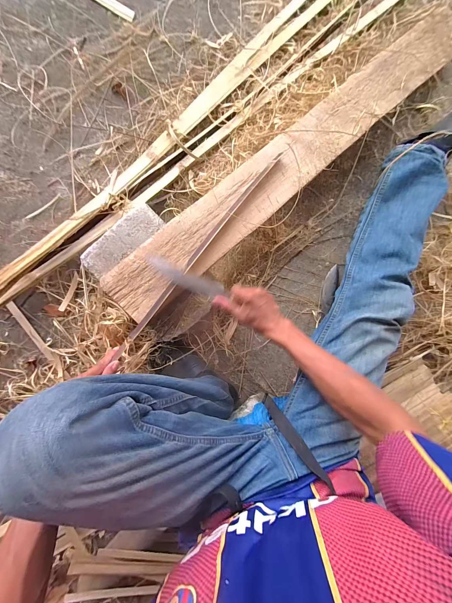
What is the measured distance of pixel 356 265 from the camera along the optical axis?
54.6 cm

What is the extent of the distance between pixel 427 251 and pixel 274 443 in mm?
655

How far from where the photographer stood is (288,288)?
2.179 ft

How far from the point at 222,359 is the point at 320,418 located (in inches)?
11.37

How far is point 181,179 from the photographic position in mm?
601

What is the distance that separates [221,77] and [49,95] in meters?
0.424

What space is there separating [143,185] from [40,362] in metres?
0.518

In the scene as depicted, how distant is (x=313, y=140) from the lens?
55.8 centimetres

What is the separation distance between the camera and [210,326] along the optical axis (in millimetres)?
610

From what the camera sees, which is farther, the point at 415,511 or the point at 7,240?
the point at 7,240

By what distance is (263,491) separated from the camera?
359 mm

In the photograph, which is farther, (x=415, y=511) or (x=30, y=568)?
(x=30, y=568)

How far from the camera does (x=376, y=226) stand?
0.572 m

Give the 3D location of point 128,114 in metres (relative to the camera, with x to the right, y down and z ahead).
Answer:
(-0.246, -0.471, 0.619)

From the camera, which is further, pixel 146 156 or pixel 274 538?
pixel 146 156

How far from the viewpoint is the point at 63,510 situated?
0.204 metres

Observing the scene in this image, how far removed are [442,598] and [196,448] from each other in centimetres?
24.4

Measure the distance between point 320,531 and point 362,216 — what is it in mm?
630

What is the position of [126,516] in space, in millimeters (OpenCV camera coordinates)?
(-107, 234, 249)

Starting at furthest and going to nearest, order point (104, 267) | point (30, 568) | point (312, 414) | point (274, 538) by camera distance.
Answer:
point (104, 267) → point (312, 414) → point (30, 568) → point (274, 538)

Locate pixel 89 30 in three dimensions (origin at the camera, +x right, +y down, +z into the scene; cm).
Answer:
(-33.6, -66.9, 61.2)

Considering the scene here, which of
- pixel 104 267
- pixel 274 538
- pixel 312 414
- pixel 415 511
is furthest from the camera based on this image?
pixel 104 267

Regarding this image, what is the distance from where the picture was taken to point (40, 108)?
1.974 ft
